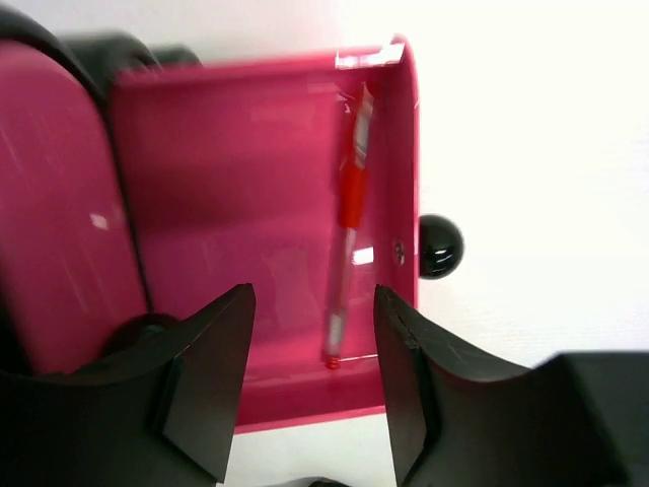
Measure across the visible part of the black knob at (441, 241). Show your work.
Physical size ≈ 2.8 cm
Edge pixels: (441, 216), (441, 277)
Size in pixels = 277 - 216 = 61 px
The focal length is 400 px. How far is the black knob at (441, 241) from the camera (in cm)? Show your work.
Depth = focal length · physical size / size in pixels = 400 · 2.8 / 61 = 18.4 cm
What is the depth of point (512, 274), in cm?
27.5
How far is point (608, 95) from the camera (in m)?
0.23
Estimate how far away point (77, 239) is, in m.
0.11
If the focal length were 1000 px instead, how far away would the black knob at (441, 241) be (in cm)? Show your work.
Depth = focal length · physical size / size in pixels = 1000 · 2.8 / 61 = 45.9 cm
